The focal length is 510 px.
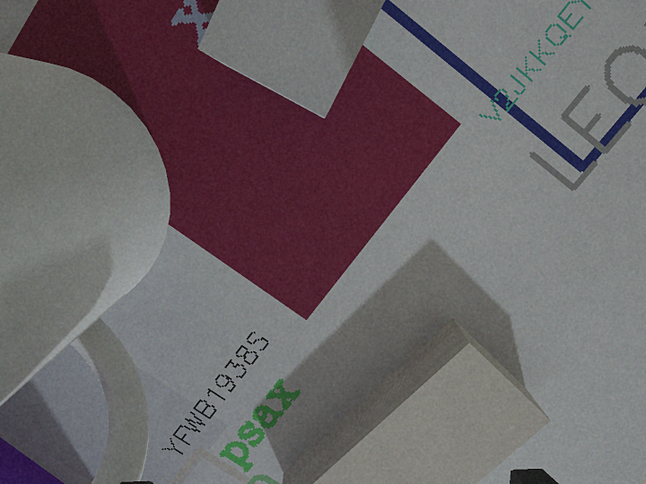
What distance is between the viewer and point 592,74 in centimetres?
14.8

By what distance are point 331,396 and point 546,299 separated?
0.251 ft

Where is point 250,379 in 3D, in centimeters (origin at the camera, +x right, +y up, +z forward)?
(-2.4, -4.5, 16.9)

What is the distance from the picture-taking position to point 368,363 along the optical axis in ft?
0.552

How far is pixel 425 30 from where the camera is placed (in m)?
0.145

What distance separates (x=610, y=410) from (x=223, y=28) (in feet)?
0.554

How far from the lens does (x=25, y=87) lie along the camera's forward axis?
101 mm

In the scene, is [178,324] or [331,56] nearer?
[331,56]

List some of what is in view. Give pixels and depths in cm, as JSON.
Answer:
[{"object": "block", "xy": [292, 44], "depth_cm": 11.5}]

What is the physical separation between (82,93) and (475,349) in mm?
124

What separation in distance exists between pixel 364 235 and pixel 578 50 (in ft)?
0.265

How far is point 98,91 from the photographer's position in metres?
0.137

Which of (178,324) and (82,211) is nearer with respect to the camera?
(82,211)

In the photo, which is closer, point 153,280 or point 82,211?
point 82,211

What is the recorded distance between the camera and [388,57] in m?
0.147

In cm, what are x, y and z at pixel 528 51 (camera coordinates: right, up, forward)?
(5.9, 5.4, 14.6)

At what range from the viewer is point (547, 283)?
6.39 inches

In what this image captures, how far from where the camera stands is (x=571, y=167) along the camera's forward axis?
0.505ft
